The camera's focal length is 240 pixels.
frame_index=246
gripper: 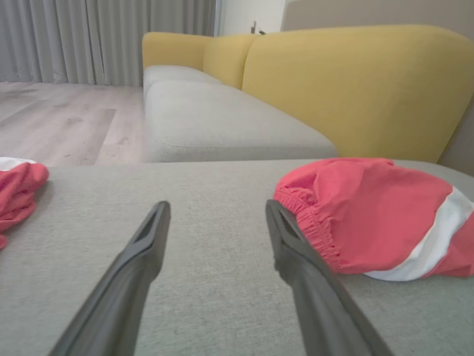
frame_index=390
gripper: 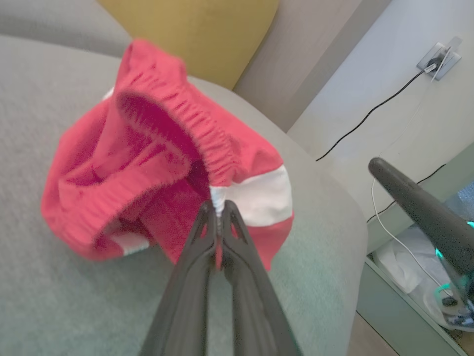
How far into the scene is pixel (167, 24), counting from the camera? Approx. 0.6 meters.
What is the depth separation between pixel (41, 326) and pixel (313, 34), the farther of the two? Approx. 0.7 meters.
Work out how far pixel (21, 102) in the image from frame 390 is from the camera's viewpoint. Approx. 0.2 meters.
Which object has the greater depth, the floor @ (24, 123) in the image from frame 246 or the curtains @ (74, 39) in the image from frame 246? The curtains.
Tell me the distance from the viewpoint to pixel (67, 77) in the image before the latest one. Approx. 2.9 meters.
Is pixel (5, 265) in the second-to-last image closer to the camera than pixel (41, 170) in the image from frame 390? No.
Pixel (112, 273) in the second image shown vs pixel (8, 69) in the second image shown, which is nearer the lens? Pixel (112, 273) in the second image shown.
